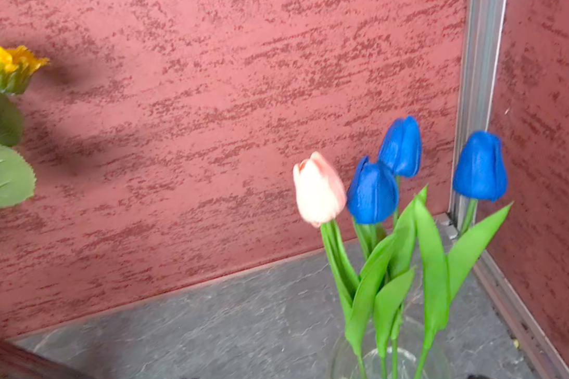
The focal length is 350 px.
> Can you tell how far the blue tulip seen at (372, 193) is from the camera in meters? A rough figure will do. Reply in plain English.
The blue tulip seen at (372, 193) sits about 0.24 m away.
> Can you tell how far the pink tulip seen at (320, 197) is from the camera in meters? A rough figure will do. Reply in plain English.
The pink tulip seen at (320, 197) sits about 0.23 m away.
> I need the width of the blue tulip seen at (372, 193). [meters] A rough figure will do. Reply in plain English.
I'd estimate 0.04 m.
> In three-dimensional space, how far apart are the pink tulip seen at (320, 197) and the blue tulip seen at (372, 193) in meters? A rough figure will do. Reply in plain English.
Close to 0.04 m.
